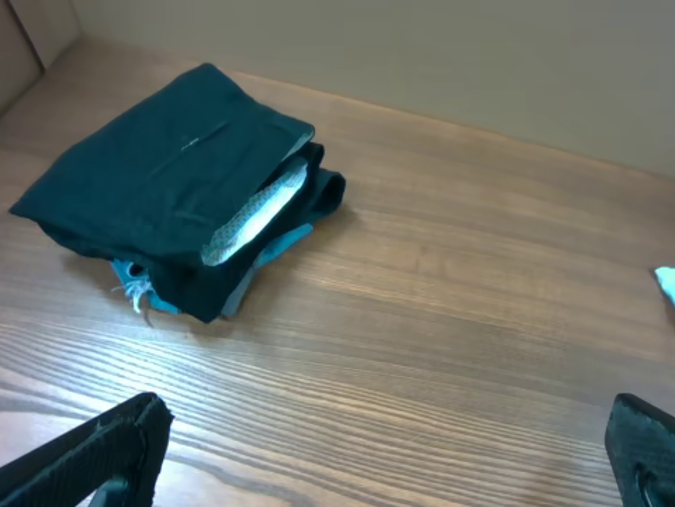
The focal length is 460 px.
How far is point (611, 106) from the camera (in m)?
0.739
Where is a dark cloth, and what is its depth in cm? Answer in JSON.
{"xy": [134, 197], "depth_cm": 46.4}
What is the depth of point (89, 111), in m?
0.674
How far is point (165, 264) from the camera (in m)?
0.437
